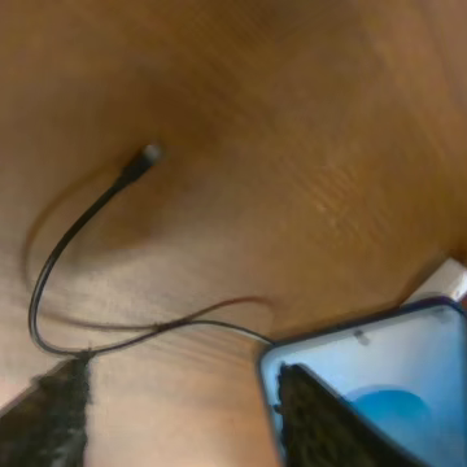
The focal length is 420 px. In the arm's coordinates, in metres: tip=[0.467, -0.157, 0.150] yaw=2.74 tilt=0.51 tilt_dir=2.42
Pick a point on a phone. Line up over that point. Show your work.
Phone: pixel (389, 358)
Where the gripper would land: (42, 138)
Offset right in the picture ~ 0.080 m
Offset up in the picture ~ -0.037 m
Picture right, in the arm's axes = (cos(yaw), sin(yaw)) = (cos(2.74), sin(2.74)) = (-0.920, 0.391)
Picture up, in the arm's axes = (-sin(yaw), cos(yaw)) = (-0.391, -0.920)
Move = offset right * picture right + offset up * picture up = 0.080 * (-0.920, 0.391) + (-0.037) * (-0.391, -0.920) = (-0.059, 0.065) m
New position = tip + move = (0.467, -0.157) + (-0.059, 0.065) = (0.408, -0.092) m
Distance to move = sqrt((-0.059)**2 + 0.065**2) = 0.088 m
Lined up before moving (within 0.02 m)? 0.088 >= 0.02, so no
